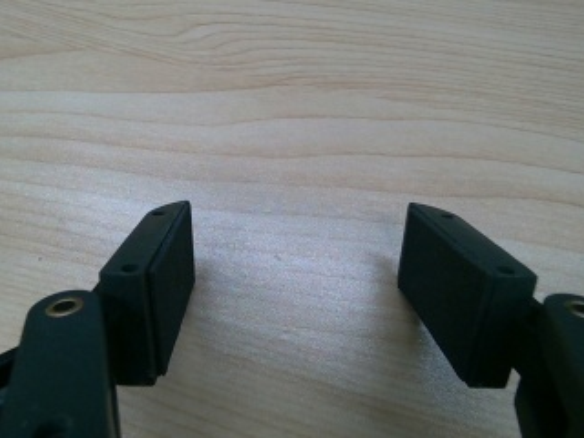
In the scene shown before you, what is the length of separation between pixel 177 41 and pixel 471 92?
0.111m

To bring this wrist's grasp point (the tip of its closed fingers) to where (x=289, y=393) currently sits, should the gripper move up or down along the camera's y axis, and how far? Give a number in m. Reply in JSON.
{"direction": "down", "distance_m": 0.034}

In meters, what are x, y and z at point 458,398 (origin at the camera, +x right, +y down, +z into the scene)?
(0.038, 0.042, 0.094)

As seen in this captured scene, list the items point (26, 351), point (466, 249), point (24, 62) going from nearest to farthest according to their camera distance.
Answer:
point (26, 351) < point (466, 249) < point (24, 62)

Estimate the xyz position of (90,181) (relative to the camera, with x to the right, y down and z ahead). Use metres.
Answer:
(-0.062, -0.012, 0.118)

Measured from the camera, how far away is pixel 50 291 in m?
0.101

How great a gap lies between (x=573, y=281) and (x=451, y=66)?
86mm

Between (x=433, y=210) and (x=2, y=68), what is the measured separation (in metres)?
0.157

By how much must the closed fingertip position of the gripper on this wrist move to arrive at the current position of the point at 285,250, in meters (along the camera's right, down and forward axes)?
(-0.003, 0.002, -0.002)

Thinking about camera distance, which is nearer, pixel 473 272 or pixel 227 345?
pixel 473 272

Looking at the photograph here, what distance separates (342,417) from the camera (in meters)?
0.090

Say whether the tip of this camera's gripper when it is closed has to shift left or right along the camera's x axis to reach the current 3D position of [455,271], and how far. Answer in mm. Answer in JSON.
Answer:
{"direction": "right", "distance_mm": 29}

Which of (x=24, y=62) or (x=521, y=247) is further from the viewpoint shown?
(x=24, y=62)

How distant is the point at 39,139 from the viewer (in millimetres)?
125

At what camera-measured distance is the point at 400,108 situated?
140mm

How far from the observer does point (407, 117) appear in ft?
0.452

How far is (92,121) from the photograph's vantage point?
130 millimetres

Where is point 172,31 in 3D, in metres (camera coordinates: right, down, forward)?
(-0.048, -0.074, 0.154)

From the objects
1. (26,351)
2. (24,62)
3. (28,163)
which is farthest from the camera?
(24,62)

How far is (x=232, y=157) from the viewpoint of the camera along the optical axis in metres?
0.125

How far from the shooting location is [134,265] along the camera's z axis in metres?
0.065

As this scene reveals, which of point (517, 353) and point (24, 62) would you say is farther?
point (24, 62)

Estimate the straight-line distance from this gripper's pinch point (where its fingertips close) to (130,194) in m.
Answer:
0.052

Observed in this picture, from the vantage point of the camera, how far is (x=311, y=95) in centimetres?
14.1

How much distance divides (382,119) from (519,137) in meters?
0.045

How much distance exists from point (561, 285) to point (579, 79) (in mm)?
88
